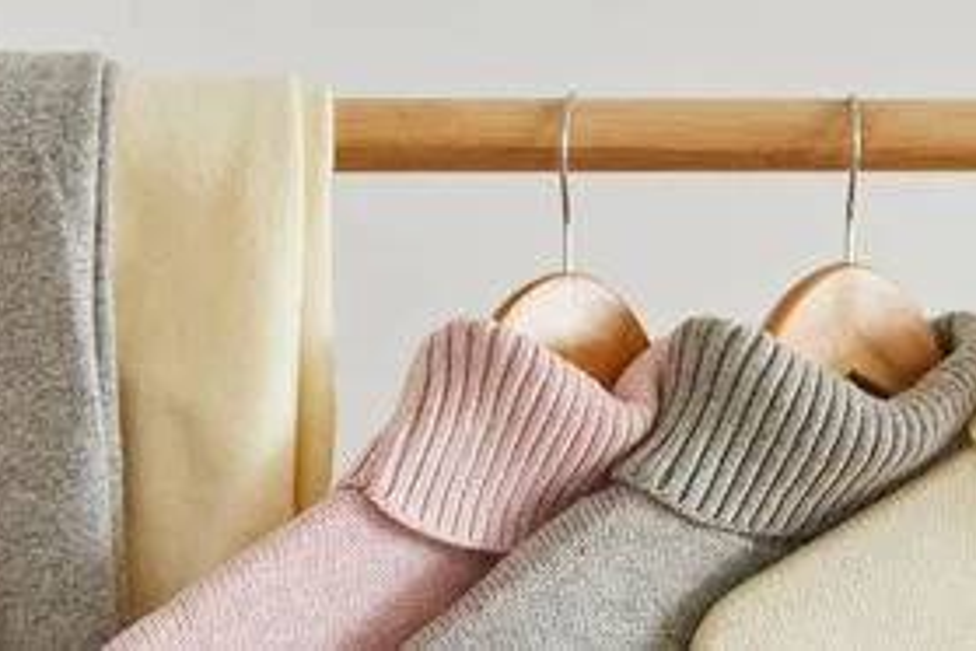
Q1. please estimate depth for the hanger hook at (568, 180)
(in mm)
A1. 1237mm

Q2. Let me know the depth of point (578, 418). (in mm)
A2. 1098mm

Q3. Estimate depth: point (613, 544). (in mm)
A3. 1089mm

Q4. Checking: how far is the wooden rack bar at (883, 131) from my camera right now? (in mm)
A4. 1164mm

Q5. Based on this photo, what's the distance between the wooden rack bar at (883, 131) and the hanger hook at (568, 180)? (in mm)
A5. 148mm

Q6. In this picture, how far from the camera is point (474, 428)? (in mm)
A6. 1100mm

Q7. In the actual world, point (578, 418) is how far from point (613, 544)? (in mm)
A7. 52mm

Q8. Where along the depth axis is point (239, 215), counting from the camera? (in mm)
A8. 1113mm

